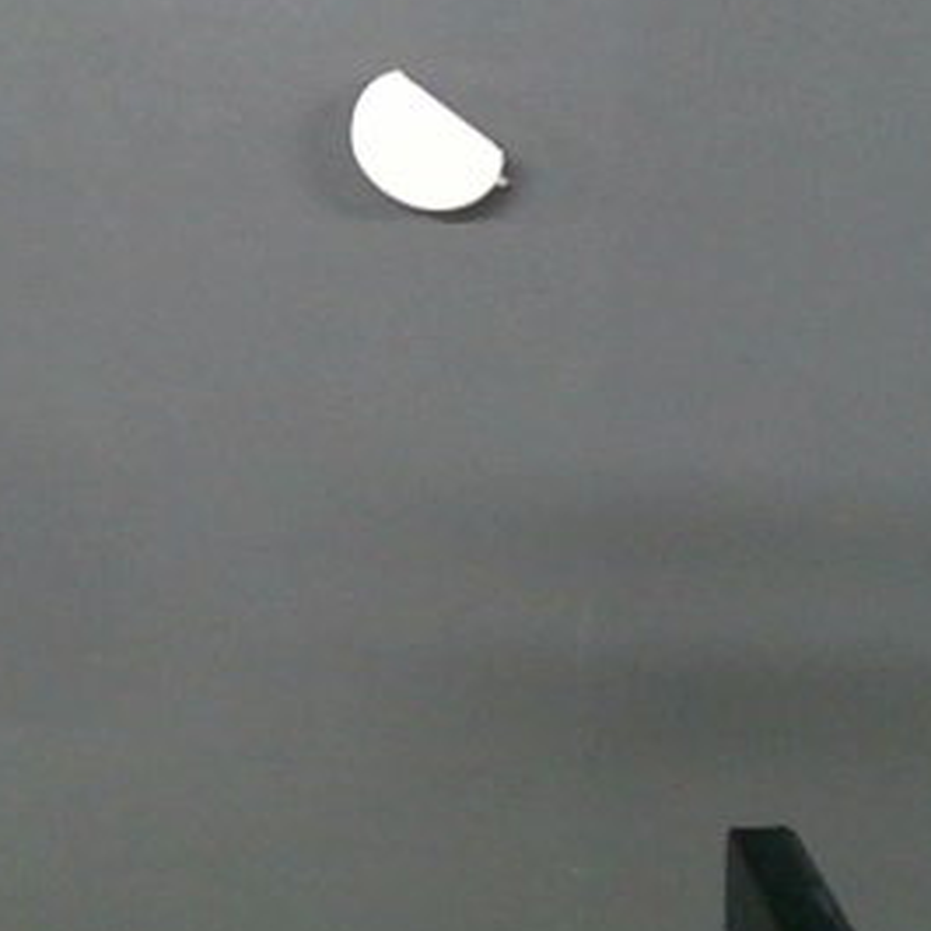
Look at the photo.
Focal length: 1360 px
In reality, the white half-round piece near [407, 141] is 3.9 cm wide.
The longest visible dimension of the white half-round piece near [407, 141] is 6.3 cm.
